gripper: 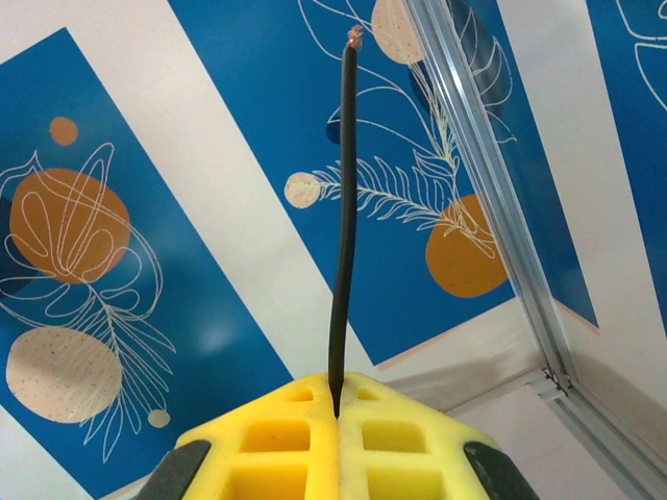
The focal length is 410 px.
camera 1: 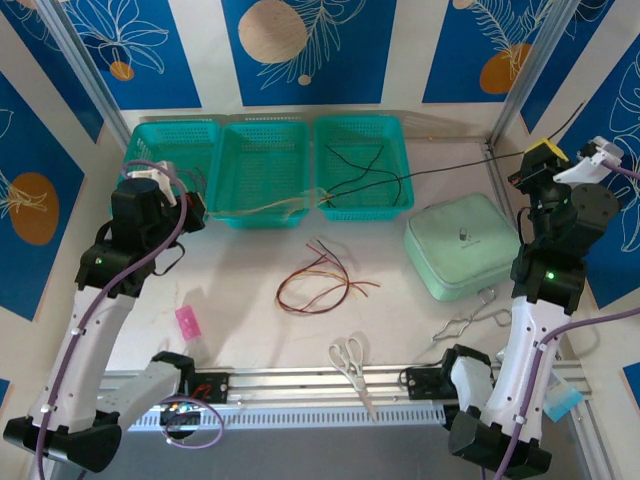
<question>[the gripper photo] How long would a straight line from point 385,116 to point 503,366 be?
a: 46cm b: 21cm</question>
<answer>a</answer>
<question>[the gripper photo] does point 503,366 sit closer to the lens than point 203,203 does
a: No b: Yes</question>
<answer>a</answer>
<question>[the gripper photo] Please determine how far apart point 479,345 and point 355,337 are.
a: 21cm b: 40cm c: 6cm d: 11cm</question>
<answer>a</answer>
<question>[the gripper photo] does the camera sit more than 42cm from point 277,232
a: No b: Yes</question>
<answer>b</answer>
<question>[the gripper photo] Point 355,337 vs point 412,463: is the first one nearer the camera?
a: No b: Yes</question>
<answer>a</answer>
